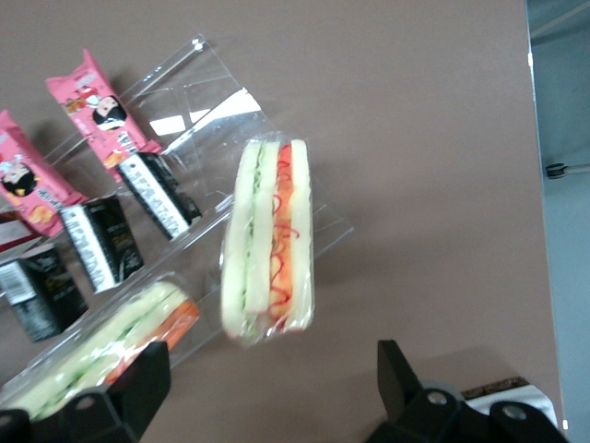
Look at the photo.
How should I move — left/right, up/down — so the gripper aims at the small black packet at (146,174)?
[a] 0.113m to the right, 0.074m down
[b] 0.113m to the left, 0.074m up
[c] 0.113m to the left, 0.074m down
[d] 0.113m to the right, 0.074m up
b
How far forward, along the gripper's axis, is the small black packet at (146,174) from the tips of the jaws?
[a] 0.137m
[b] 0.281m
a
